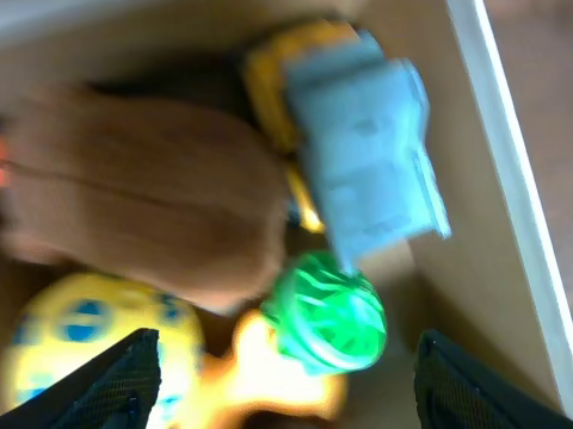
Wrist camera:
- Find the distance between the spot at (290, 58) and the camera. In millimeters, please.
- Approximately 154 mm.
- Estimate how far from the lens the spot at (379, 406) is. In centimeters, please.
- Approximately 22.3 cm.
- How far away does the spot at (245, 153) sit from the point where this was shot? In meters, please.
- Approximately 0.147 m.
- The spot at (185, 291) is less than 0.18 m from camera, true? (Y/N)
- Y.
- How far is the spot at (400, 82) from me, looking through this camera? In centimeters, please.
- Approximately 14.5 cm.
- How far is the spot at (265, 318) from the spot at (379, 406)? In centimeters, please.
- Approximately 10.8 cm.
